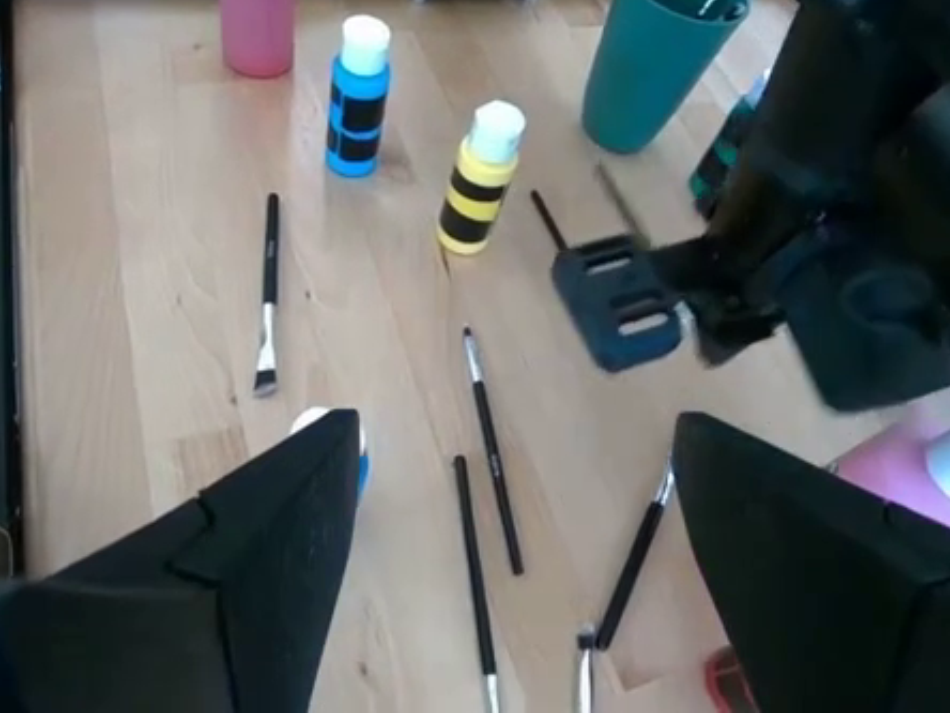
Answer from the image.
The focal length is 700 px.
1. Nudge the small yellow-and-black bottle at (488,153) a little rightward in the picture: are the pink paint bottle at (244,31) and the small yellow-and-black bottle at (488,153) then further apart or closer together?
further apart
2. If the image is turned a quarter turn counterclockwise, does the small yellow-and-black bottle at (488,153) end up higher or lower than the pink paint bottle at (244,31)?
higher
